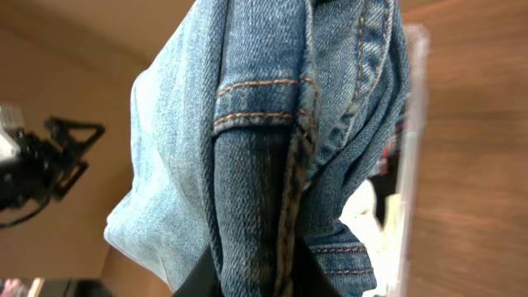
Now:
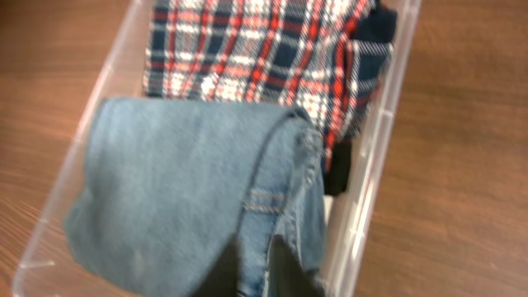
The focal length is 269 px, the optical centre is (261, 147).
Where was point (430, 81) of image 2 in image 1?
[464, 109]
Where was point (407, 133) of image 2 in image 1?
[448, 150]
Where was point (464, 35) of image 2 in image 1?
[491, 70]
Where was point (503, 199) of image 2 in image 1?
out of view
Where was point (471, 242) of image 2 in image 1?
[511, 230]
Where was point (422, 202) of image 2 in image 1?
[465, 201]
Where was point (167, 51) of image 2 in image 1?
hidden
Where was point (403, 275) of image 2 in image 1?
[454, 257]
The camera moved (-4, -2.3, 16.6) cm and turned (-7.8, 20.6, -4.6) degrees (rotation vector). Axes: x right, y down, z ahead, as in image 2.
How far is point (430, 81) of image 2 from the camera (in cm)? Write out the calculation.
Same point in image 1: (464, 109)
Lens distortion: small
Corrected for the turn = (464, 109) rotated by (7.8, -20.6, 4.6) degrees = (346, 91)
Parallax in x = 346 - 430 = -84 px
Pixels from centre = 346 - 261 = 85 px
Depth = (focal length * move right - pixels from centre * move ahead) / parallax = (269 * (-4) - 85 * 16.6) / (-84) = (-1076 - 1411) / (-84) = -2487 / (-84) = 29.6 cm
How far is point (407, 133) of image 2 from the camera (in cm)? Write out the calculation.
Same point in image 1: (448, 150)
Lens distortion: small
Corrected for the turn = (448, 150) rotated by (7.8, -20.6, 4.6) degrees = (330, 125)
Parallax in x = 330 - 407 = -77 px
Pixels from centre = 330 - 261 = 69 px
Depth = (focal length * move right - pixels from centre * move ahead) / parallax = (269 * (-4) - 69 * 16.6) / (-77) = (-1076 - 1145.4) / (-77) = -2221.4 / (-77) = 28.8 cm
